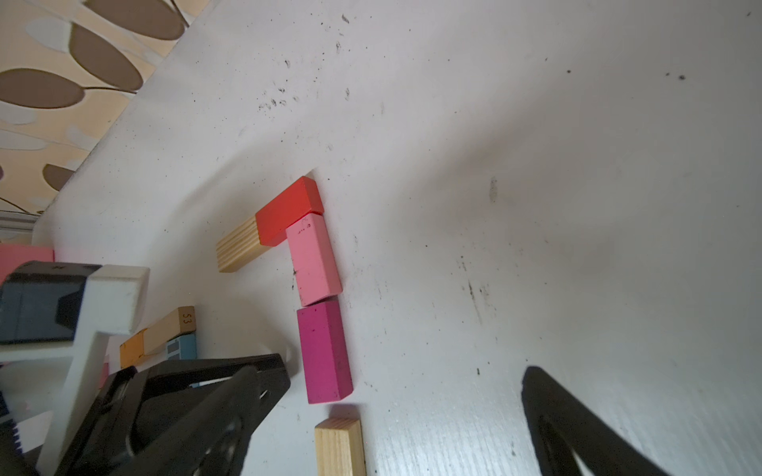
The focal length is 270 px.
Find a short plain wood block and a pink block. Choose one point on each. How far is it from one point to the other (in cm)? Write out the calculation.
Short plain wood block: pixel (239, 246), depth ≈ 24.3 cm
Pink block: pixel (321, 331), depth ≈ 18.9 cm
Gap in the image plane ≈ 10.3 cm
Depth gap = 24.3 − 18.9 = 5.4 cm
Straight-line distance = √(gap in the image plane² + depth gap²) = √(10.3² + 5.4²) = 11.6 cm
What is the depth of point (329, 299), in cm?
20.5
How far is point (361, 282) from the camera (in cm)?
20.1
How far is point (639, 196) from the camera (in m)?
0.14
